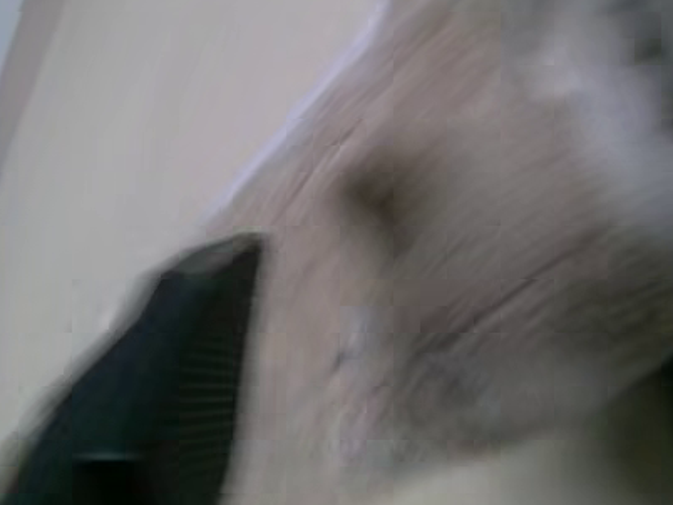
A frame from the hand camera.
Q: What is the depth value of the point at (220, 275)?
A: 84 mm
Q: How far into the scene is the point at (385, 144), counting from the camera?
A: 112 mm
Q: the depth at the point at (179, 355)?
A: 70 mm
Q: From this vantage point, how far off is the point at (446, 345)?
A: 86 mm
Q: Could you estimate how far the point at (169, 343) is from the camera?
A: 72 mm
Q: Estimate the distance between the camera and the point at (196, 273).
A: 84 mm
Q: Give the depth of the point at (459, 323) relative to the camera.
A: 84 mm
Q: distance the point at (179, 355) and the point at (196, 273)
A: 16 mm
